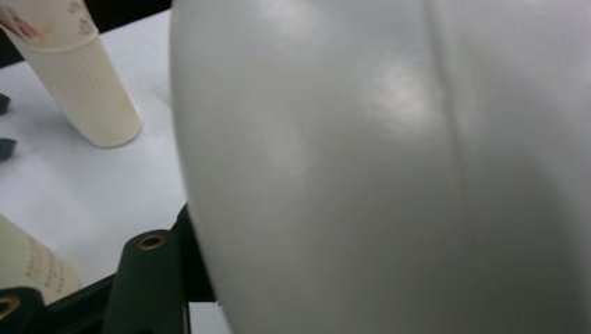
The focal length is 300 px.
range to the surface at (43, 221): 26.7 centimeters.
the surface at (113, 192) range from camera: 28.9 centimeters.
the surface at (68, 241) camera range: 25.6 centimeters.
